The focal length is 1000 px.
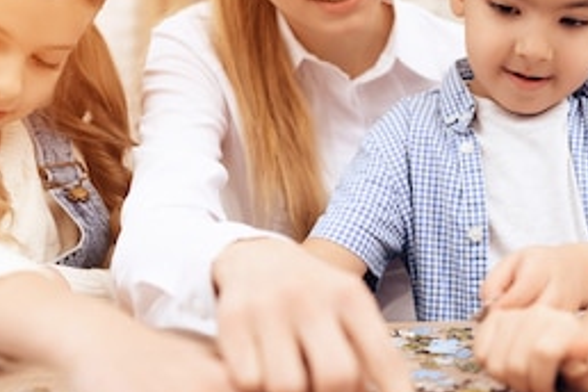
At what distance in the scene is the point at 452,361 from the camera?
858 mm

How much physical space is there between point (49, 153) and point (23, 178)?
60 mm

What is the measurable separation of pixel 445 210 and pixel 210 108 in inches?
14.2

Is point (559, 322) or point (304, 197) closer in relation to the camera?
point (559, 322)

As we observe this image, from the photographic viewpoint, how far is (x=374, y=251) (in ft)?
4.02

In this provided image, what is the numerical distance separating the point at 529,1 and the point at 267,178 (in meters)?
0.45

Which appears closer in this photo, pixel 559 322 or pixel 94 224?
pixel 559 322

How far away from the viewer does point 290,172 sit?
4.63 ft

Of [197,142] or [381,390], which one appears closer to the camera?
[381,390]

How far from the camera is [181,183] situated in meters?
1.14

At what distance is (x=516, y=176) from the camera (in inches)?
50.2

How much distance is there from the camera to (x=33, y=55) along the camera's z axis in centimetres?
115

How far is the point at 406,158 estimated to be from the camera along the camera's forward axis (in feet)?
4.19

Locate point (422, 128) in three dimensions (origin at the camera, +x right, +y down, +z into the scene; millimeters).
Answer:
(167, -87, 1291)

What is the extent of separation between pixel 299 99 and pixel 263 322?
794 mm

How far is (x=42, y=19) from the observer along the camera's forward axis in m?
1.12

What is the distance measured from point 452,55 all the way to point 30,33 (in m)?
0.72

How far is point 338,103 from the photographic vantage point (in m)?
1.55

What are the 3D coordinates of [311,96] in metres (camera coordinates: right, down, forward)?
(0.03, -0.15, 1.55)

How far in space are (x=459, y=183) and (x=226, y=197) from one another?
0.37 m

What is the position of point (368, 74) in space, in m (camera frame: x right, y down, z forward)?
(0.11, -0.19, 1.53)
